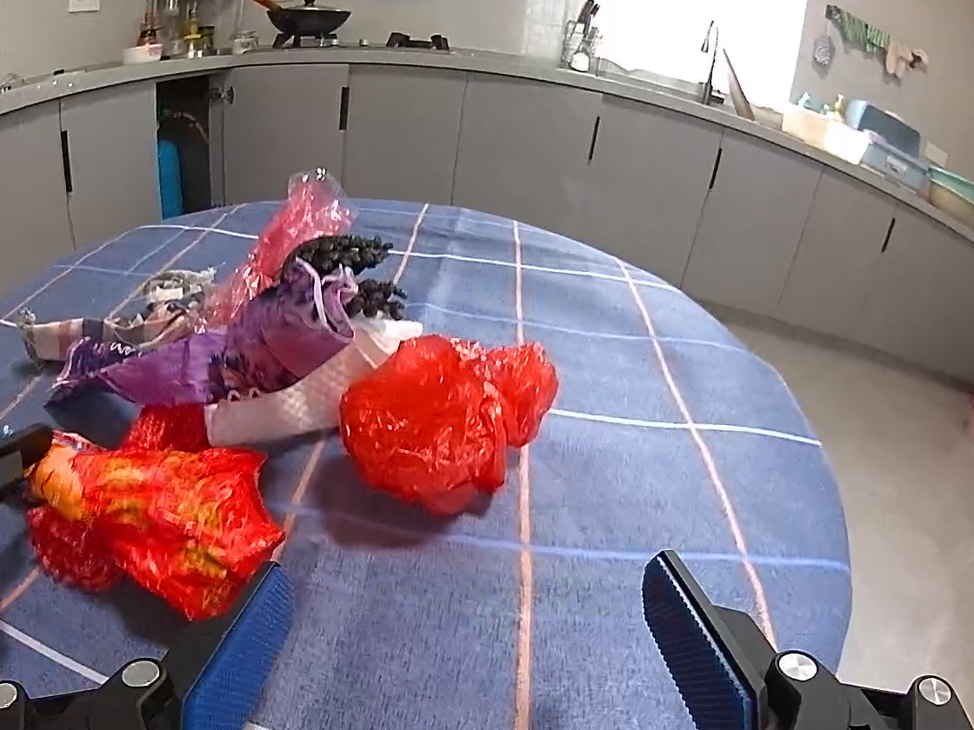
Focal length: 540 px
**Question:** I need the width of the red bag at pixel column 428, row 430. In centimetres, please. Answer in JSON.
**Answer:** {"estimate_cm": 5.6}

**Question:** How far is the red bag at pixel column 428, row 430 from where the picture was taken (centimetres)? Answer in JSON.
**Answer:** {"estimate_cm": 17.7}

